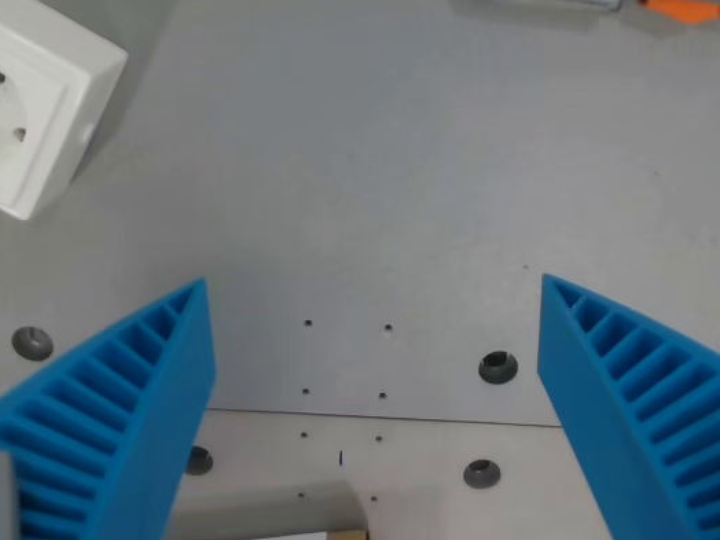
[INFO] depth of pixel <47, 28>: 298 millimetres
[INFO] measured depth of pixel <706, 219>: 351 millimetres
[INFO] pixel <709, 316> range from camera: 370 millimetres
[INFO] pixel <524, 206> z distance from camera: 349 millimetres
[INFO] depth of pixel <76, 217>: 352 millimetres
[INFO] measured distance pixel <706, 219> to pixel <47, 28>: 269 millimetres
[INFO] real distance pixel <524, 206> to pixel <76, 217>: 187 millimetres
